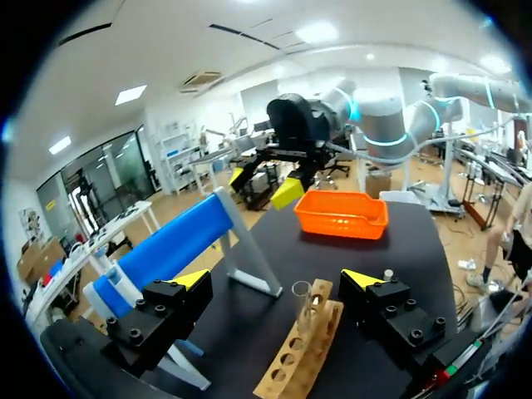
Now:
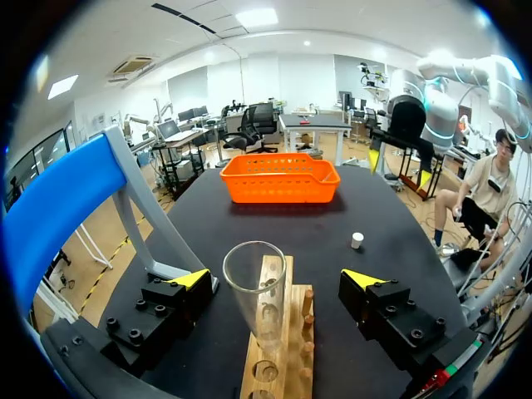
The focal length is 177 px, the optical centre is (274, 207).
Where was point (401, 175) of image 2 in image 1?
[464, 201]
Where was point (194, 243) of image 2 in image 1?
[269, 259]
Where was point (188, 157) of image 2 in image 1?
[263, 169]
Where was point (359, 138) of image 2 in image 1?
[428, 158]
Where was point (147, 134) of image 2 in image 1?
[223, 144]
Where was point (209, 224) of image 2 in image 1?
[282, 246]
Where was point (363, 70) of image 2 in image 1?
[426, 88]
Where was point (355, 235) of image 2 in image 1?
[386, 271]
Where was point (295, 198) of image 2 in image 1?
[351, 233]
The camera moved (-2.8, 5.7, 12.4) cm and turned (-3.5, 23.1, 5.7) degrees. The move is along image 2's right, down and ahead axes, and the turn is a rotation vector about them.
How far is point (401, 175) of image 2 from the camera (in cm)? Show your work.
In image 1: (464, 201)
Lens distortion: too large to triangulate
Depth ≈ 210.9 cm
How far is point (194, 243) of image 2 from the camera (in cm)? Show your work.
In image 1: (269, 259)
Lens distortion: too large to triangulate
Depth ≈ 34.8 cm
